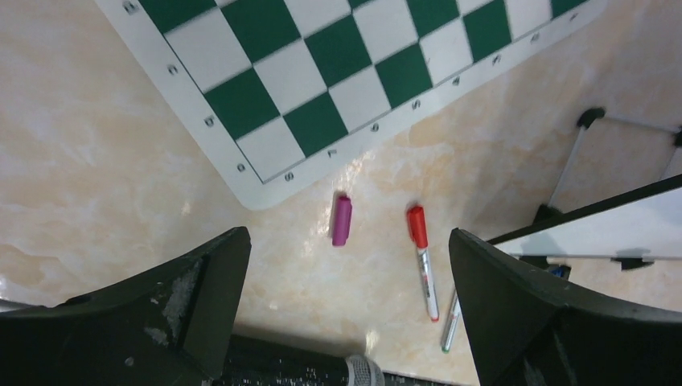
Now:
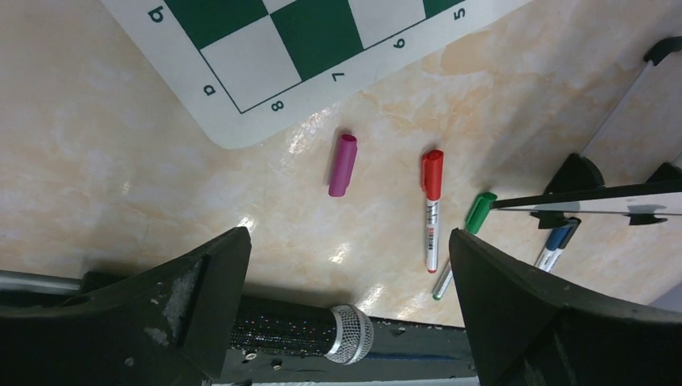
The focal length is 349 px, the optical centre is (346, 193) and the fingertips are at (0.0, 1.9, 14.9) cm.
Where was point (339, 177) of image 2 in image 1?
[339, 230]
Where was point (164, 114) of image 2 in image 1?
[209, 186]
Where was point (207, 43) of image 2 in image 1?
[240, 136]
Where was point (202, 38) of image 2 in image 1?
[237, 133]
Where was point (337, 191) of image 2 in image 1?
[339, 242]
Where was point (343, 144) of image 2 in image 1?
[340, 203]
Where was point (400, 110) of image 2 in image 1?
[382, 175]
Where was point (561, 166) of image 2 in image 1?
[535, 217]
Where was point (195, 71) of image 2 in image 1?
[232, 155]
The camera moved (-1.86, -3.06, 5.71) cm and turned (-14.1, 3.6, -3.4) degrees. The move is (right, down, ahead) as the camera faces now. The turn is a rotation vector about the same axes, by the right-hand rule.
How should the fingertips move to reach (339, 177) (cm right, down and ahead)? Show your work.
Same point in image 1: (339, 230)
Lens distortion: small
Without the rotation = (339, 230) rotated by (14.1, -3.6, 3.4) degrees = (317, 143)
Parallax in y = 143 − 177 = -34 px
Pixels from centre = 143 − 193 = -50 px
Depth = (focal length × move down − pixels from centre × move ahead) ÷ parallax = (349 × (-3.06) − (-50) × 5.71) ÷ (-34) = (-1067.94 − (-285.5)) ÷ (-34) = -782.44 ÷ (-34) = 23.0 cm
Right of the camera = (x − centre x) × depth ÷ focal length = (339 − 346) × 23.0 ÷ 349 = -0.5 cm
Down from the camera = (y − centre y) × depth ÷ focal length = (177 − 193) × 23.0 ÷ 349 = -1.1 cm
Offset = (right, down, depth) − fingertips = (-0.5, -1.1, 23.0) − (0.0, 1.9, 14.9) = (-0.5, -3.0, 8.1) cm
If I closed now, would that point be between the fingertips? no
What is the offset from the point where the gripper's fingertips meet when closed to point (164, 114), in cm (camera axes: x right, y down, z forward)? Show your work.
Same point in image 1: (209, 186)
Lens distortion: small
Without the rotation = (209, 186) rotated by (14.1, -3.6, 3.4) degrees = (180, 87)
Parallax in y = 87 − 114 = -27 px
Pixels from centre = 87 − 193 = -106 px
Depth = (focal length × move down − pixels from centre × move ahead) ÷ parallax = (349 × (-3.06) − (-106) × 5.71) ÷ (-27) = (-1067.94 − (-605.26)) ÷ (-27) = -462.68 ÷ (-27) = 17.1 cm
Right of the camera = (x − centre x) × depth ÷ focal length = (164 − 346) × 17.1 ÷ 349 = -8.9 cm
Down from the camera = (y − centre y) × depth ÷ focal length = (114 − 193) × 17.1 ÷ 349 = -3.9 cm
Offset = (right, down, depth) − fingertips = (-8.9, -3.9, 17.1) − (0.0, 1.9, 14.9) = (-8.9, -5.8, 2.2) cm
If I closed now, would that point be between the fingertips? no
